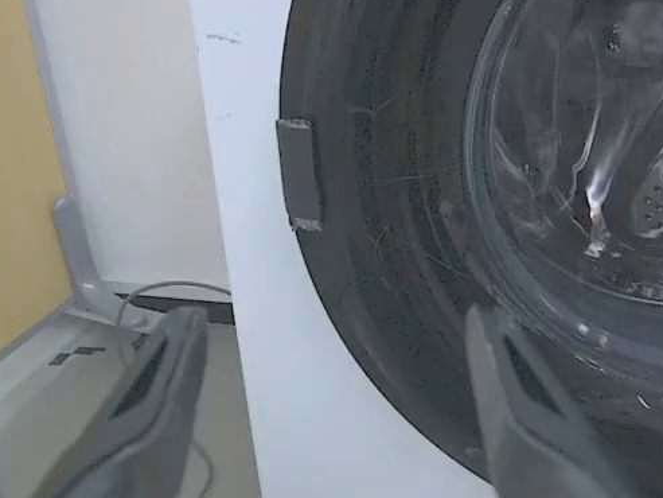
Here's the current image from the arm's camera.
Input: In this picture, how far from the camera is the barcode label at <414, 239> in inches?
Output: I can't answer that: there isn't a barcode label in the photo.
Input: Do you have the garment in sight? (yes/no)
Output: no
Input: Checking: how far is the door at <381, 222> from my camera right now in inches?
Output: 14.9 inches
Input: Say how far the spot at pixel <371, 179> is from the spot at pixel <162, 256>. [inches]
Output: 33.0 inches
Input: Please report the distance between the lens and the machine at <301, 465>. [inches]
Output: 20.0 inches
